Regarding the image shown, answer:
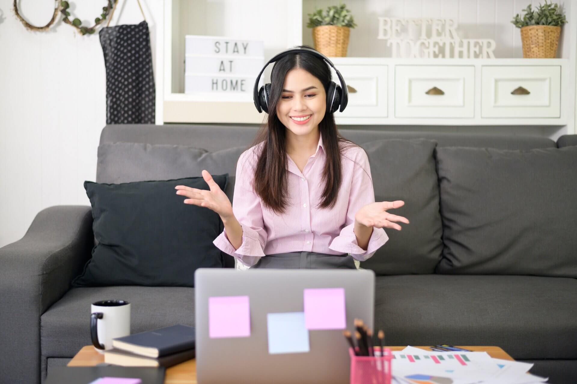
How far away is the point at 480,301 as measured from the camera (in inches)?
60.4

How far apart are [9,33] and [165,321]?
1.92 meters

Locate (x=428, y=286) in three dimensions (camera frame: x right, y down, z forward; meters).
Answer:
(0.45, 0.30, 1.68)

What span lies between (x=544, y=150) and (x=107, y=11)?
205cm

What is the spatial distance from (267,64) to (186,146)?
652 mm

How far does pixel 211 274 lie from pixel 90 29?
7.05 feet

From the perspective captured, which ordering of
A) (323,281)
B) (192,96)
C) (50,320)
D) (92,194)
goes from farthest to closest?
(192,96), (92,194), (50,320), (323,281)

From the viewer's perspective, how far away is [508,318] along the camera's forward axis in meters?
1.46

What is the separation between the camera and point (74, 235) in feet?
5.80

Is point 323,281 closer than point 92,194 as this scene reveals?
Yes

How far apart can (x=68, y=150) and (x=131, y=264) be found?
4.04ft

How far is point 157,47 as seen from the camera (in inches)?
92.6

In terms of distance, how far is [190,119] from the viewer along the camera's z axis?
7.68ft

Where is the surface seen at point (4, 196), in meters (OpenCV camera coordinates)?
(-1.41, 0.02, 2.63)

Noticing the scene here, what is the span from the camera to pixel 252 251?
4.81 ft

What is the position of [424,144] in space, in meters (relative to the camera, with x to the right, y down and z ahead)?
(0.51, -0.18, 1.99)

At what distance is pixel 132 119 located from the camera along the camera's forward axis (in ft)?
8.07

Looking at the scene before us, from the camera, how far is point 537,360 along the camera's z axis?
1.46 m

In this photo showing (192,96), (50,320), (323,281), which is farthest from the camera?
(192,96)

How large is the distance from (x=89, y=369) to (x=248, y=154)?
0.85 metres

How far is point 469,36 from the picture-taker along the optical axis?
2.70 metres

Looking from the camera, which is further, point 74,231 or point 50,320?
point 74,231

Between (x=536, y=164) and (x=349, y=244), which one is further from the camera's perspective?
(x=536, y=164)
